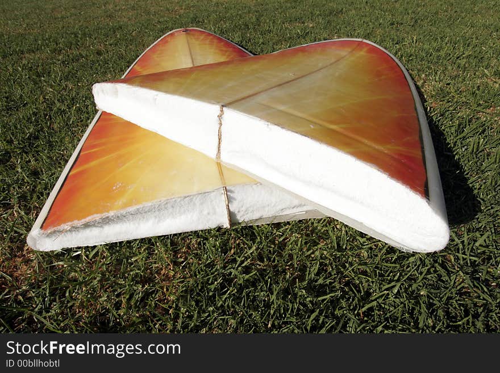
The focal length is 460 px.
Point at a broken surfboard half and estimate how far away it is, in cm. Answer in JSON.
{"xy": [306, 130], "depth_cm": 57.6}
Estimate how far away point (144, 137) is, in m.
0.724
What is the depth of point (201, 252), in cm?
66.5
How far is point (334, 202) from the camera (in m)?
0.579
